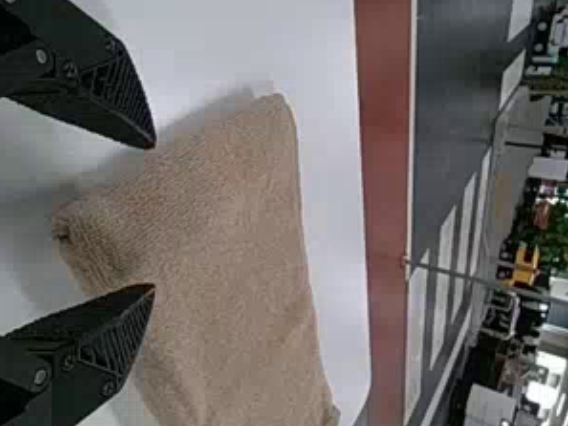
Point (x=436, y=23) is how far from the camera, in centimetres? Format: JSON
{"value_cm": 304.2}
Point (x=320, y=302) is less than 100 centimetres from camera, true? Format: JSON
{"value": true}
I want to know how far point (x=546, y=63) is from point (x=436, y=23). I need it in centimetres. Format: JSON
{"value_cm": 615.8}
